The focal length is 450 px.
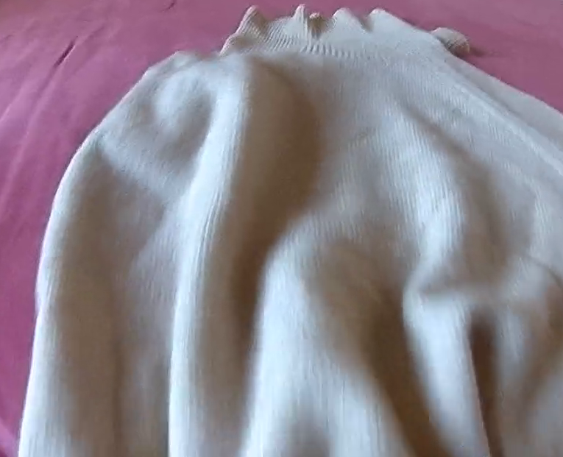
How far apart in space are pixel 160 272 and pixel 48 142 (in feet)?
0.853

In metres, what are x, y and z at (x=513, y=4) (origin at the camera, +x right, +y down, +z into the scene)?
(0.448, -0.500, 0.777)

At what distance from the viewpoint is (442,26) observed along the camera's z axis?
0.607 meters

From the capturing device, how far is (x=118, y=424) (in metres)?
0.168

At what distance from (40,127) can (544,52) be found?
0.676 metres

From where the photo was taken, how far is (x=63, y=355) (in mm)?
181

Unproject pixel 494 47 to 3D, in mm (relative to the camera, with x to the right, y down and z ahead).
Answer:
(287, -278, 565)

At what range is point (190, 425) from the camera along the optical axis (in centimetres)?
15.1

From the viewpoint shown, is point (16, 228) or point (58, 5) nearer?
point (16, 228)

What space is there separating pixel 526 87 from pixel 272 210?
41.5cm

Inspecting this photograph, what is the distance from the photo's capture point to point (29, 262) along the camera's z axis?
0.887ft

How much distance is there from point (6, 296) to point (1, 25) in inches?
35.85

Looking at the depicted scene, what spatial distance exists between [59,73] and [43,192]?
0.939 ft

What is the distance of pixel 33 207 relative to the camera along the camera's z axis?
1.031 feet

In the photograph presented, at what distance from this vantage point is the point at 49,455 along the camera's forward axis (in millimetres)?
148

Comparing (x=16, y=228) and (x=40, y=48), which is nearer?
(x=16, y=228)

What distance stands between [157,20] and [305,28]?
10.19 inches

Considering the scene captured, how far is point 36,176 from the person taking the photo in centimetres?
34.7

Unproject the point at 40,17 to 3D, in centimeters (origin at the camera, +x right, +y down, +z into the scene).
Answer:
(-48.9, -47.6, 78.3)

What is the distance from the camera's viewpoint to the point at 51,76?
0.526 m

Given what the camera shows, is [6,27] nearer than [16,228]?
No
